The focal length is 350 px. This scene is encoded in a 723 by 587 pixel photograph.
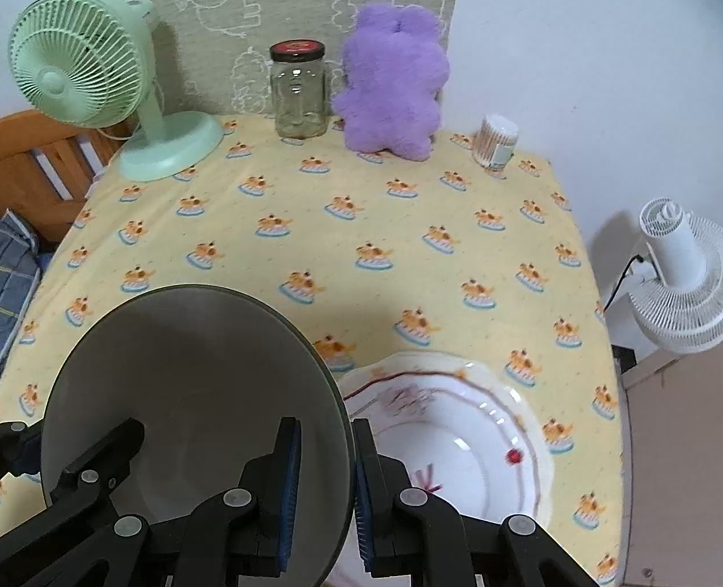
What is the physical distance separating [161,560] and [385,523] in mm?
52

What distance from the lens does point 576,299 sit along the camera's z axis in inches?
14.70

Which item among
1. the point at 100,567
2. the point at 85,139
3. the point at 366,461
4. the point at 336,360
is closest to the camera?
the point at 100,567

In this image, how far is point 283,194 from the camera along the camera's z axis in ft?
1.35

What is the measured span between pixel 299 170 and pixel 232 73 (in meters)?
0.23

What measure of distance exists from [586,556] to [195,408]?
0.36 metres

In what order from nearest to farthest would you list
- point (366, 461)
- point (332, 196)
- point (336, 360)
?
point (366, 461) < point (336, 360) < point (332, 196)

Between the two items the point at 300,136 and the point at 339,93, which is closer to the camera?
the point at 339,93

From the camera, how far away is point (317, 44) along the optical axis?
1.273 ft

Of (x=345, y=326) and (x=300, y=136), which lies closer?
(x=345, y=326)

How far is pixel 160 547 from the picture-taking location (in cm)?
5.2

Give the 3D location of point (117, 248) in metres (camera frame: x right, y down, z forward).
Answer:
(-0.292, -0.065, 0.354)

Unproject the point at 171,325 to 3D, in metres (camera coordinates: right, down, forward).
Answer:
(-0.071, 0.010, 0.119)

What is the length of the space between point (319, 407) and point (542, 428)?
0.28 metres

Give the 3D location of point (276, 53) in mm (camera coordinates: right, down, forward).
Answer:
(-96, -312, 370)

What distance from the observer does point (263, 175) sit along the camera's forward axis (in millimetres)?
430

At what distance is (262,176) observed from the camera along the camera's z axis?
1.407ft

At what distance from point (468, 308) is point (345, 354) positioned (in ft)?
0.44

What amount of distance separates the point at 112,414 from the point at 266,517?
100 mm

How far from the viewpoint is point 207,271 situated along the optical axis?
345 millimetres

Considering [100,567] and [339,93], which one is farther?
[339,93]

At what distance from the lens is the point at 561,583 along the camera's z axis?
45 millimetres

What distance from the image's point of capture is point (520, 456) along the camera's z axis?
22.7 cm
